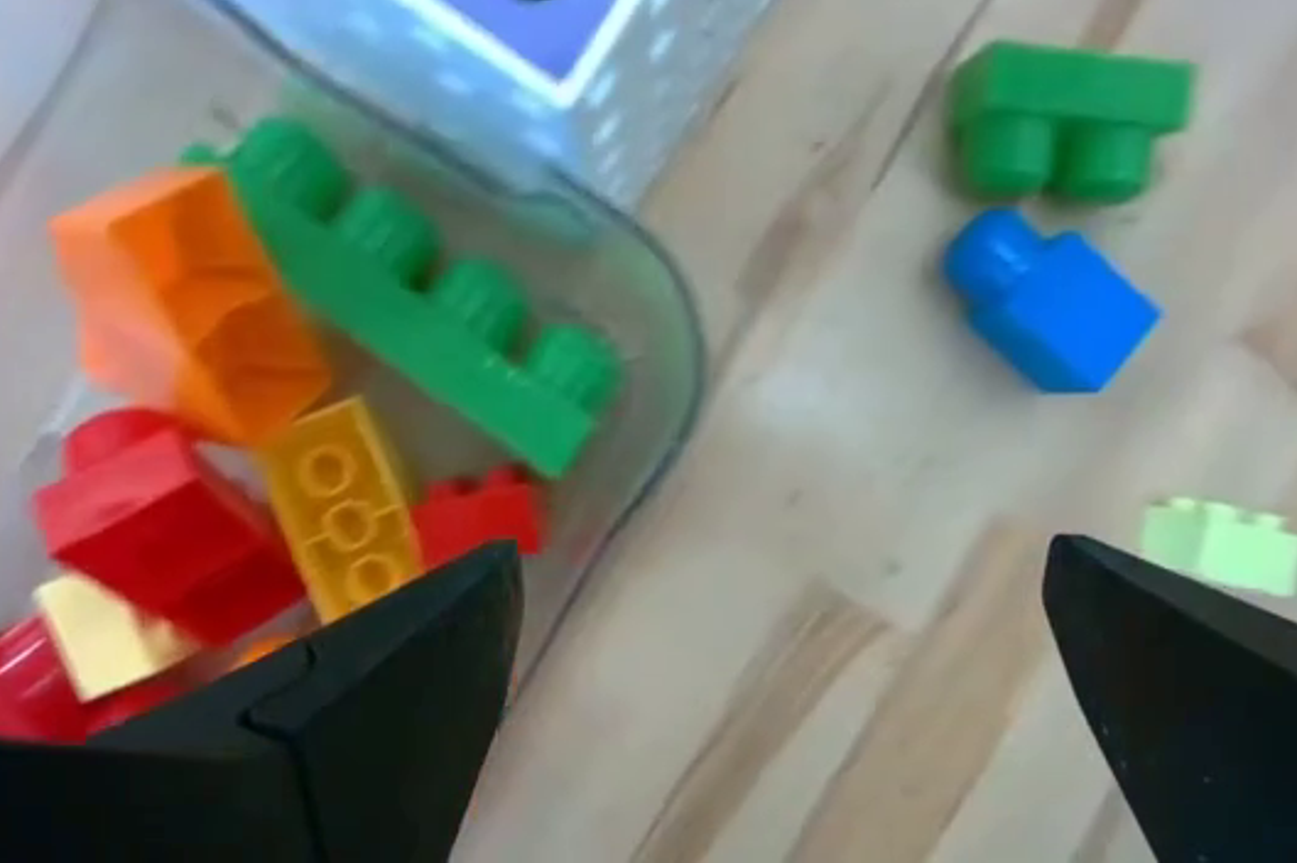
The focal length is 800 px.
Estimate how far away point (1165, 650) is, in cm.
8.2
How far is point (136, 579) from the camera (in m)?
0.180
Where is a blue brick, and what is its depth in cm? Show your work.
Position in the image: (1065, 319)
Endpoints: (966, 226), (1118, 368)
Size in pixels = sqrt((1118 - 966)^2 + (368 - 226)^2) = 208 px
Actual size ≈ 6.1 cm
Depth = focal length * actual size / size in pixels = 800 * 6.1 / 208 = 23.5 cm
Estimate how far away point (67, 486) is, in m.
0.173
